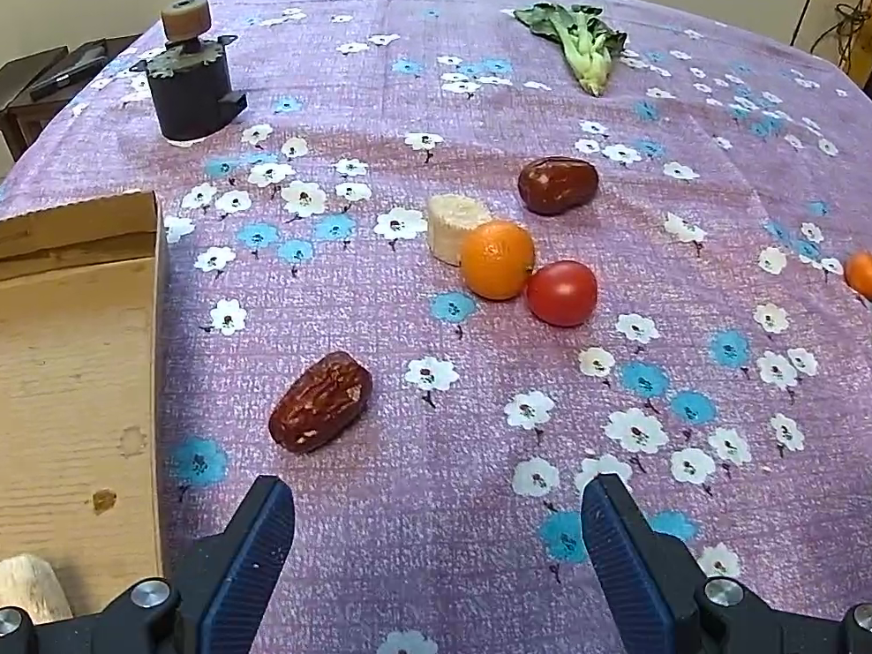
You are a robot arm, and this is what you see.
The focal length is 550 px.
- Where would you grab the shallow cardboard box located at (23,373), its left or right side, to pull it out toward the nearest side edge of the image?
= left
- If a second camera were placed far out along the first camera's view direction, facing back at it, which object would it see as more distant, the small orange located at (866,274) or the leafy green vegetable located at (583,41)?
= the small orange
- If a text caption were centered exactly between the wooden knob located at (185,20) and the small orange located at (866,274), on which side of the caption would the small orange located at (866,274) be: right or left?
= right
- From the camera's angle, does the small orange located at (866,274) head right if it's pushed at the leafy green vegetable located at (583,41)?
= no
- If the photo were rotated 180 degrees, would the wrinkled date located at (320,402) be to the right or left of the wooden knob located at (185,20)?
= left
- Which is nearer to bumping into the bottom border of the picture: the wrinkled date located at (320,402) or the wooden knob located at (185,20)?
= the wrinkled date
